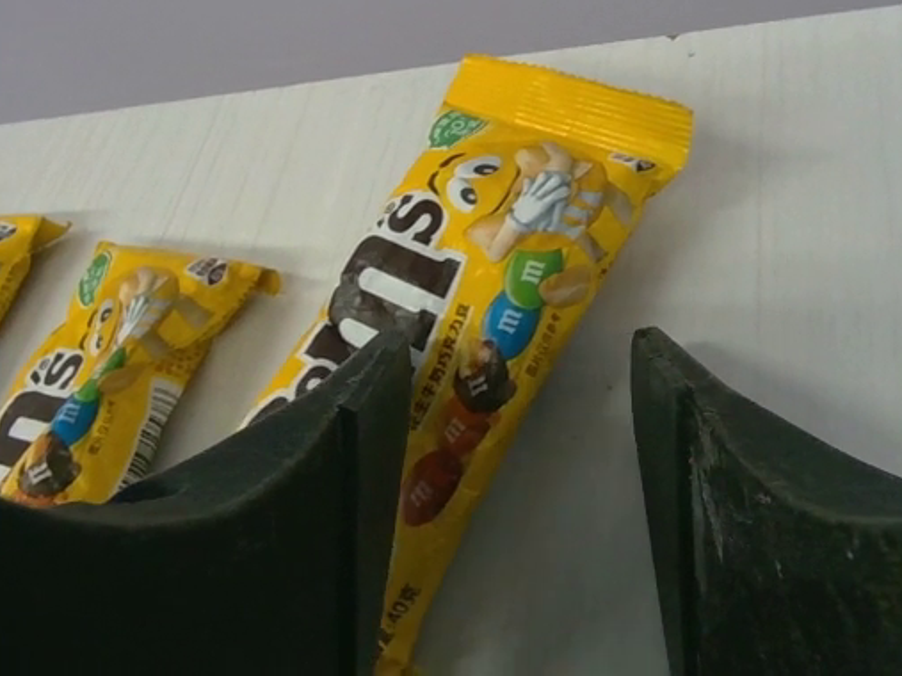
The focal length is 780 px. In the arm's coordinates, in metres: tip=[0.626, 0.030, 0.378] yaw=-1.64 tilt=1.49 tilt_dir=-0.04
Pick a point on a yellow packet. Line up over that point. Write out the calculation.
Yellow packet: at (479, 262)
Going straight down, the gripper lands at: (520, 340)
Error right in the picture ≈ -0.005 m
Error up in the picture ≈ 0.012 m
Picture right, in the arm's axes = (cos(yaw), sin(yaw)) = (cos(-1.64), sin(-1.64)) = (-0.069, -0.998)
Picture up, in the arm's axes = (-sin(yaw), cos(yaw)) = (0.998, -0.069)
Move = error right * picture right + error up * picture up = -0.005 * (-0.069, -0.998) + 0.012 * (0.998, -0.069) = (0.012, 0.004) m
Goal = tip + move = (0.626, 0.030) + (0.012, 0.004) = (0.638, 0.034) m
Length of the move = sqrt(0.012^2 + 0.004^2) = 0.013 m
Lined up to begin with (within 0.02 m)? 0.013 < 0.02, so yes
